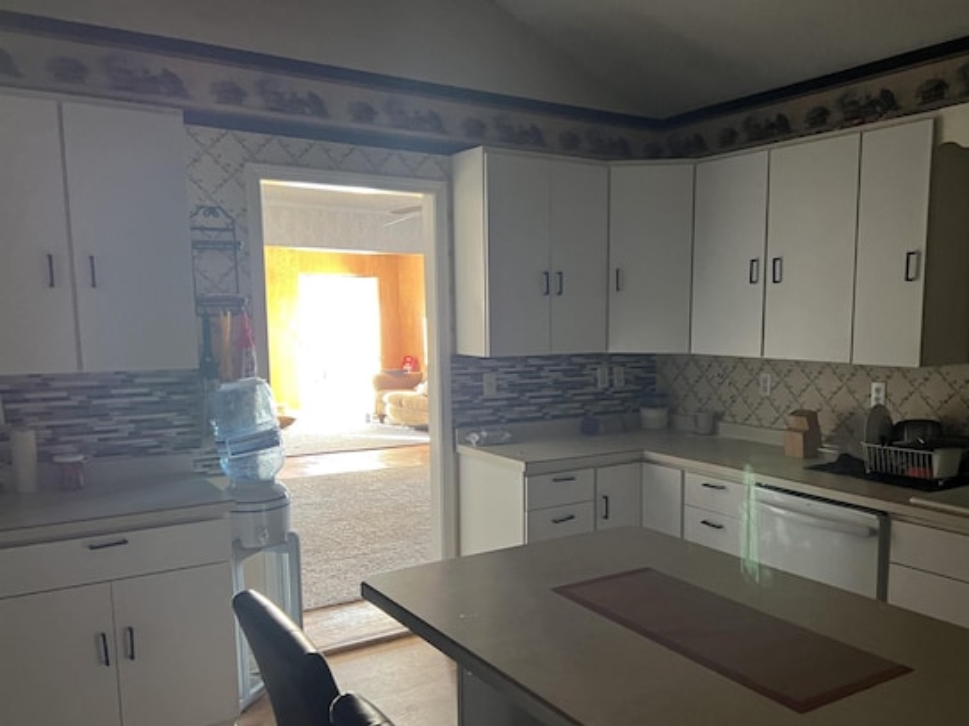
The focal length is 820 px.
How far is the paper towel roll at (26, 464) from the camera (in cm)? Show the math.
Edges: (24, 427), (24, 493)
True size ≈ 23.4 cm
Size in the image = 493 − 427 = 66 px
Depth = focal length × true size / size in the image = 820 × 23.4 / 66 = 290.7 cm
